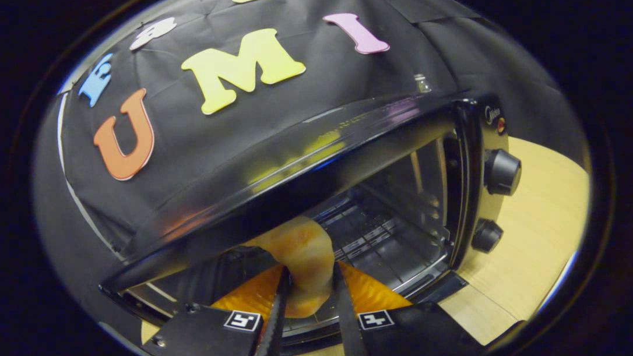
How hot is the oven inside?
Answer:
I can't tell the oven's temperature from the photo.
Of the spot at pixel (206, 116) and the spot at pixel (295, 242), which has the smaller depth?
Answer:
the spot at pixel (295, 242)
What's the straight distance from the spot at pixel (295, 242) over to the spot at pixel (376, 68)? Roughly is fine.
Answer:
72 centimeters
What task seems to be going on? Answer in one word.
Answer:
Cooking
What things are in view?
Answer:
A black toaster oven, colorful letters on a black cloth, a pale yellowish item, a wooden surface and a gripper with orange fingers are in view.
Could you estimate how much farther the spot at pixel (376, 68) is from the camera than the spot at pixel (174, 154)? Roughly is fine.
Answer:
12 centimeters
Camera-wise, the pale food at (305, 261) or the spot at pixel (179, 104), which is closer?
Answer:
the pale food at (305, 261)
